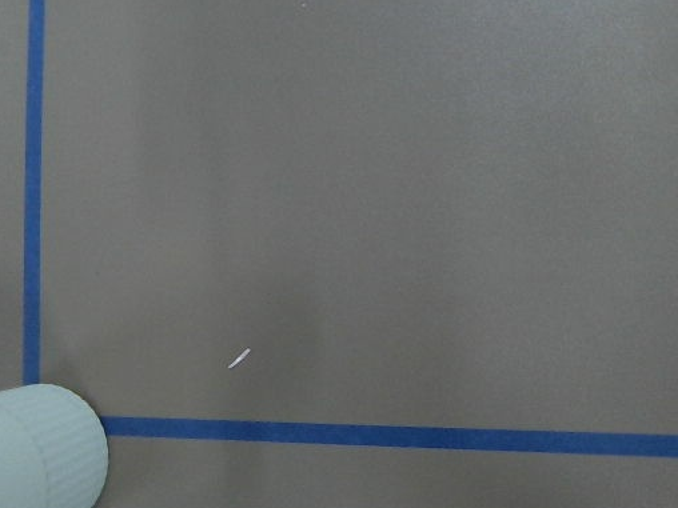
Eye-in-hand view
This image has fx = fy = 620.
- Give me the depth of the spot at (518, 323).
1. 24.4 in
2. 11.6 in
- 2
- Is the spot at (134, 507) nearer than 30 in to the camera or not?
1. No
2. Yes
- 2
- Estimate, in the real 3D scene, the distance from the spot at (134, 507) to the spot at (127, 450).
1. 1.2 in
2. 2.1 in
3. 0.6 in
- 1
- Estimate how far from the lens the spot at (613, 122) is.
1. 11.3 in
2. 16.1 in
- 1
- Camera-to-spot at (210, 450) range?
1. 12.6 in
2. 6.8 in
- 1
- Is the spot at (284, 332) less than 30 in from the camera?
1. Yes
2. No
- 1
